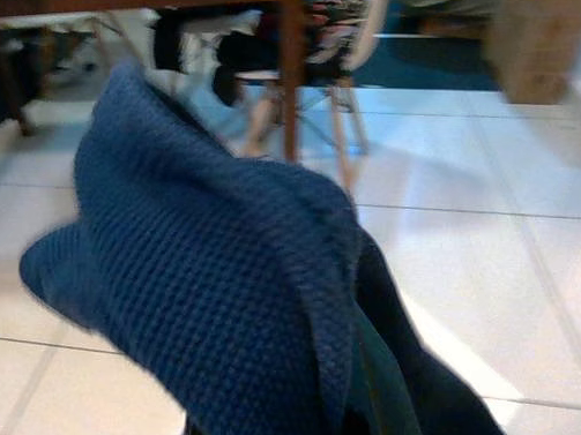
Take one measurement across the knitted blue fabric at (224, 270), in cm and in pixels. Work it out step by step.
Physical span ≈ 3.4 cm
Edges: (160, 380), (287, 165)
Span in pixels = √((287 - 160)² + (380 - 165)²) = 250 px
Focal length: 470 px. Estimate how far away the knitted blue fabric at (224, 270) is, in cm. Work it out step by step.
Depth = focal length · physical span / span in pixels = 470 · 3.4 / 250 = 6.4 cm
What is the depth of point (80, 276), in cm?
7.0
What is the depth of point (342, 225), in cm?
6.7
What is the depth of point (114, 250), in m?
0.065
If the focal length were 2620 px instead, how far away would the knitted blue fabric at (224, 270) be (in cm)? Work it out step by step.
Depth = focal length · physical span / span in pixels = 2620 · 3.4 / 250 = 35.6 cm
